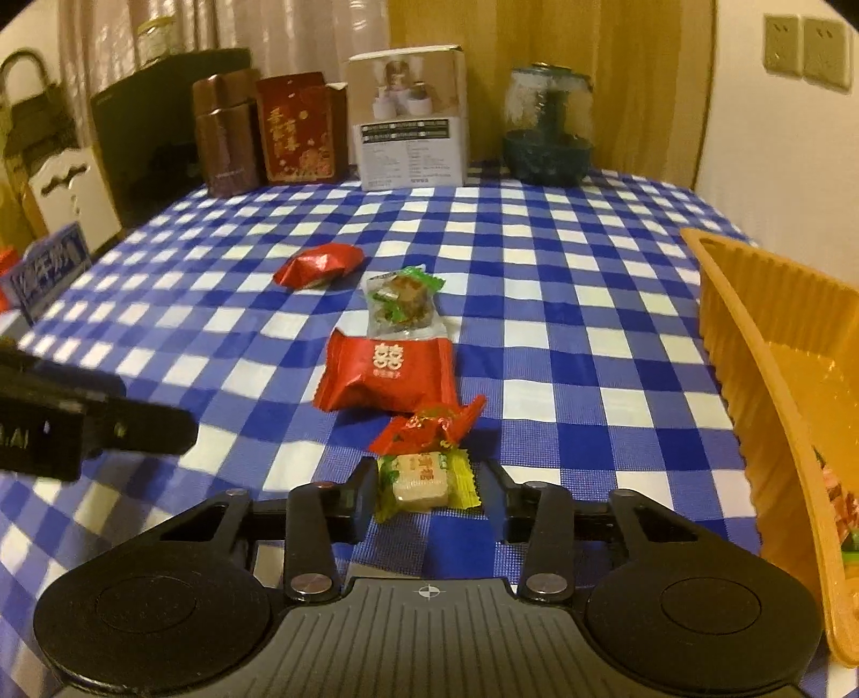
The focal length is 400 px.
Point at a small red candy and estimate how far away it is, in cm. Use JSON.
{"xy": [317, 265], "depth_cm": 29.3}
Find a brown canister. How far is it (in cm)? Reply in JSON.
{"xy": [225, 97], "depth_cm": 41.6}
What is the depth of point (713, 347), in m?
0.209
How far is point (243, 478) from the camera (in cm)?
17.5
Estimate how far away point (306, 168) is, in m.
0.497
